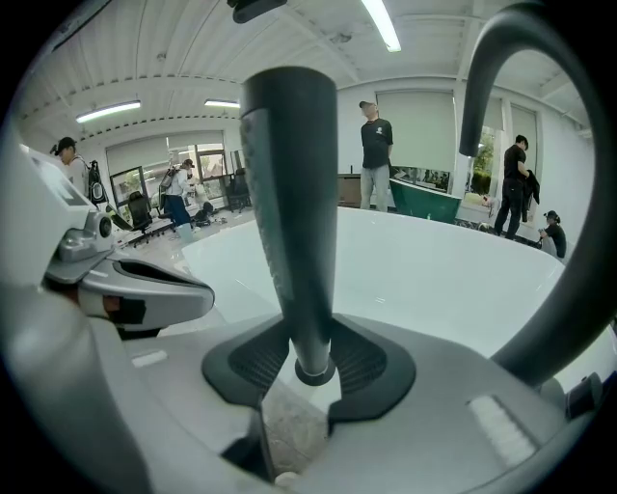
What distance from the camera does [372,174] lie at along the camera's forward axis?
168.8cm

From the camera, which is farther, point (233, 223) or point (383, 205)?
point (233, 223)

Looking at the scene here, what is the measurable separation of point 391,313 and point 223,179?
14.941ft

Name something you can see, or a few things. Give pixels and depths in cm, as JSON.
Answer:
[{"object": "person", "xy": [375, 151], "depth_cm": 151.0}]

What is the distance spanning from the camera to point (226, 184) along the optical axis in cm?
351.3

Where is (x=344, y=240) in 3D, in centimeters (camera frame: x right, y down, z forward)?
(17.4, -1.8, 75.3)

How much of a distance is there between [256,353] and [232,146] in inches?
212.62

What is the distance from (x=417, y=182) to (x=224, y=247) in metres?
3.433

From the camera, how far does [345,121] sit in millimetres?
2501

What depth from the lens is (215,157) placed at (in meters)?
3.642

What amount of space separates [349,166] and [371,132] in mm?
1495

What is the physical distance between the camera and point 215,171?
3801 mm

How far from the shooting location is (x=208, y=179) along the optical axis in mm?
3759

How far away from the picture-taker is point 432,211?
179.1 centimetres

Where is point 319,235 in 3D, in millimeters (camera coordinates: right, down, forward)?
(3, -3, 55)

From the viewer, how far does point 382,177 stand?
1.626 meters

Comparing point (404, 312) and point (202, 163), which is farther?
point (202, 163)

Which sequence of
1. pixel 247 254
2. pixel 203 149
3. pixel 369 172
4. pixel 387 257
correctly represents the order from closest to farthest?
pixel 247 254
pixel 387 257
pixel 369 172
pixel 203 149
